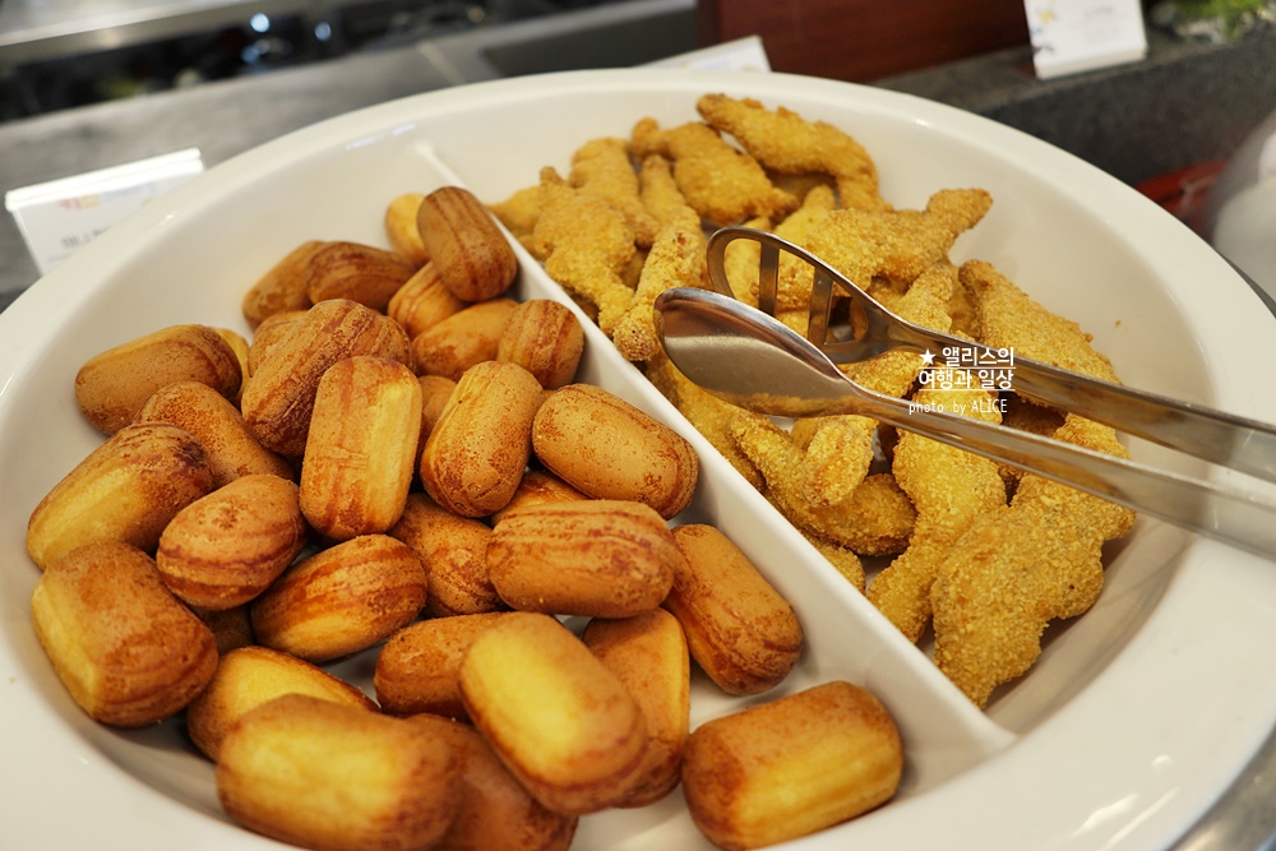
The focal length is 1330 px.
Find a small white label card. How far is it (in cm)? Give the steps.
Pixel: (722, 58)
Edges: (646, 65), (766, 54)
Size in the image = √((766 − 646)² + (65 − 54)²) = 121 px
Actual size ≈ 6.5 cm
Distance from the camera = focal length × actual size ÷ size in the image = 1330 × 6.5 ÷ 121 = 71.4 cm
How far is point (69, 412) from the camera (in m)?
0.509
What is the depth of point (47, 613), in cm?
41.2
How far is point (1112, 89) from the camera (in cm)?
75.2
